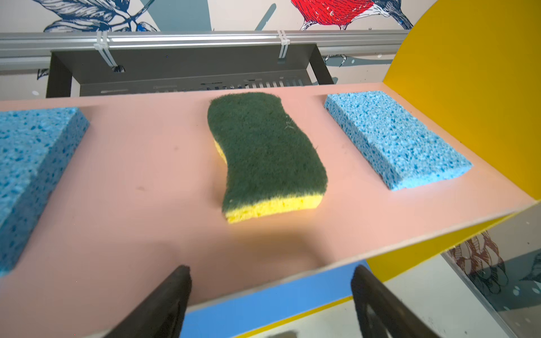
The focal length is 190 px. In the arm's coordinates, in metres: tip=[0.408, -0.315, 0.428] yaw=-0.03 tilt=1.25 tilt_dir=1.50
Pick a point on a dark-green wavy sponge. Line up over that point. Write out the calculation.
Dark-green wavy sponge: pixel (263, 146)
Spot straight below the gripper: (267, 279)
Error right in the picture ≈ -0.006 m
Error up in the picture ≈ 0.070 m
Picture right, in the arm's axes = (cos(yaw), sin(yaw)) = (cos(-0.03), sin(-0.03)) = (1.000, -0.030)
Picture up, in the arm's axes = (-sin(yaw), cos(yaw)) = (0.030, 1.000)
Move = error right × picture right + error up × picture up = -0.006 × (1.000, -0.030) + 0.070 × (0.030, 1.000) = (-0.004, 0.070) m
New position = tip + move = (0.408, -0.315) + (-0.004, 0.070) = (0.404, -0.245) m
Length of the move = √((-0.004)² + 0.070²) = 0.070 m
Lined up already (within 0.02 m)? 0.070 ≥ 0.02, so no
